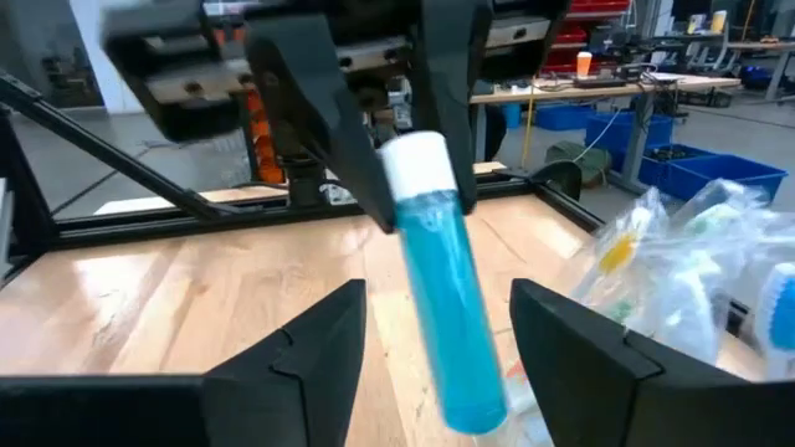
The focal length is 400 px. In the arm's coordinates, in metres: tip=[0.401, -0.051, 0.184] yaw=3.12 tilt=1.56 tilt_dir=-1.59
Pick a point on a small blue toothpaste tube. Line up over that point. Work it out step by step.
Small blue toothpaste tube: pixel (449, 309)
Going straight down, the gripper lands at: (438, 317)
Gap right in the picture ≈ 0.004 m
Gap up in the picture ≈ 0.002 m
Picture right, in the arm's axes = (cos(yaw), sin(yaw)) = (cos(3.12), sin(3.12)) = (-1.000, 0.022)
Picture up, in the arm's axes = (-sin(yaw), cos(yaw)) = (-0.022, -1.000)
Move = gap right · picture right + gap up · picture up = 0.004 · (-1.000, 0.022) + 0.002 · (-0.022, -1.000) = (-0.004, -0.002) m
Goal = tip + move = (0.401, -0.051) + (-0.004, -0.002) = (0.397, -0.053) m
Distance to move = √((-0.004)² + (-0.002)²) = 0.004 m
Lined up before the move (within 0.02 m)? 0.004 < 0.02, so yes
